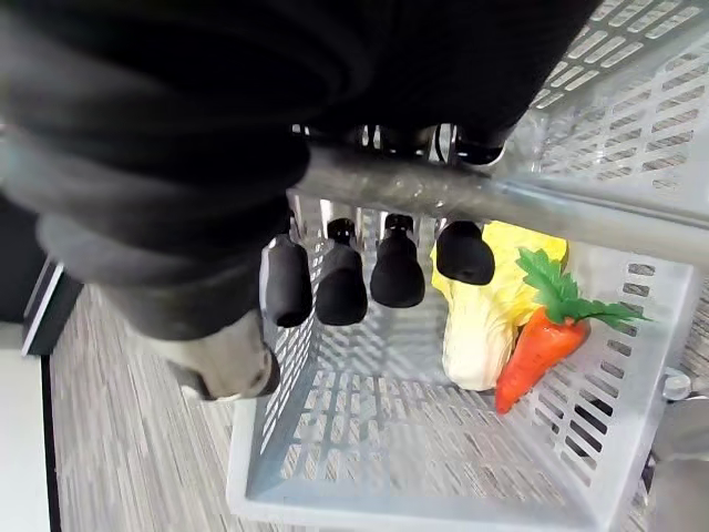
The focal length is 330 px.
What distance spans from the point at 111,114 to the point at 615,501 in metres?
0.331

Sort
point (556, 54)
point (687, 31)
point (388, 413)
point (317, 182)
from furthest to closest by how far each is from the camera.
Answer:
point (388, 413) > point (687, 31) > point (317, 182) > point (556, 54)

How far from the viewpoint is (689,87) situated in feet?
0.660

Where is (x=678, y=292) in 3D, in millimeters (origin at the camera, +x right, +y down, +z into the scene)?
(202, 8, 201)

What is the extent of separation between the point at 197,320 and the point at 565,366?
30.5cm

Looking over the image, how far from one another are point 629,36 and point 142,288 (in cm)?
31.4

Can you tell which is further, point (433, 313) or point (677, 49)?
point (433, 313)

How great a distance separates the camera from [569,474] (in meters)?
0.260

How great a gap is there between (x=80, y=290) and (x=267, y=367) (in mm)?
2072

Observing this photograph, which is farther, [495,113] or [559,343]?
[559,343]

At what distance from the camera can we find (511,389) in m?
0.299

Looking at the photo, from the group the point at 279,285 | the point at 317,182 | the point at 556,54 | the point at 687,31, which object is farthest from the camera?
the point at 687,31

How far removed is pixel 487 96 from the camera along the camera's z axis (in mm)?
69

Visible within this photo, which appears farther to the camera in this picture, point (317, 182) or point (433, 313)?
point (433, 313)

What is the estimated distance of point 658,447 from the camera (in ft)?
0.795

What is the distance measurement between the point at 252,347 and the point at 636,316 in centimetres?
25.9

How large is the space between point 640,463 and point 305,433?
0.772 feet

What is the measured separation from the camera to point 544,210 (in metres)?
0.105

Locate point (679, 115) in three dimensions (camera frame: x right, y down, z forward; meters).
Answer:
(0.212, -0.104, 0.208)

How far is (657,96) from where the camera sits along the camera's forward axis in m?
0.222

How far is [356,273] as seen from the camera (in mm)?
138

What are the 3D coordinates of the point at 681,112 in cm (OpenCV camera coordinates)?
(21.2, -10.5, 20.7)

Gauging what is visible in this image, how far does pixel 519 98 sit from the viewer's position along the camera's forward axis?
0.070 meters
